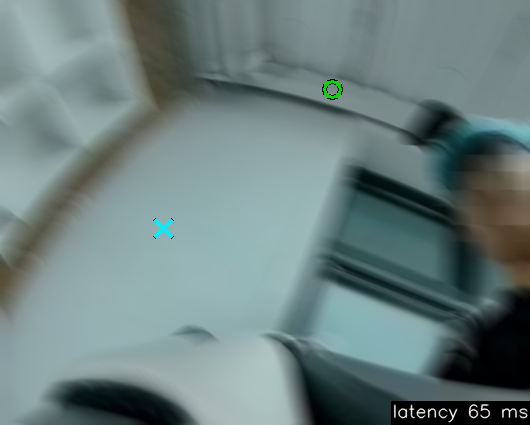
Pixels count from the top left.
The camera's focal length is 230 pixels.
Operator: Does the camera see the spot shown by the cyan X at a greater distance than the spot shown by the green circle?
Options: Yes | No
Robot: No
